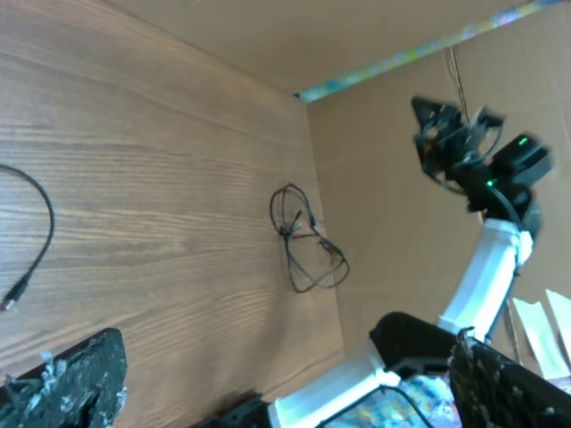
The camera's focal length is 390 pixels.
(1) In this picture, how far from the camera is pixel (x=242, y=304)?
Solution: 81.2 centimetres
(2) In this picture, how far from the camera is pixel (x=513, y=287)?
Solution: 89.0 centimetres
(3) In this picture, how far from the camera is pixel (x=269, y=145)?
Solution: 101.2 centimetres
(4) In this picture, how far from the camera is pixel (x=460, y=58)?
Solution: 96.7 centimetres
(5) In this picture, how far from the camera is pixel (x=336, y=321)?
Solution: 111.2 centimetres
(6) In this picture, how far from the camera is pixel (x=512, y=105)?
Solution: 89.7 centimetres
